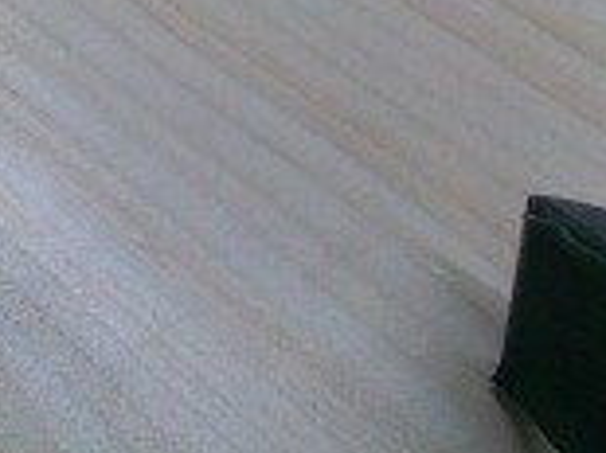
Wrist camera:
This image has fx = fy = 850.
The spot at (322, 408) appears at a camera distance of 4.1 in.
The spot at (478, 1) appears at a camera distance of 5.5 in.
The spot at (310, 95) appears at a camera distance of 5.0 in.
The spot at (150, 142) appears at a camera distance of 4.6 in.
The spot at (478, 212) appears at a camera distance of 4.8 in.
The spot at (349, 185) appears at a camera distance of 4.7 in.
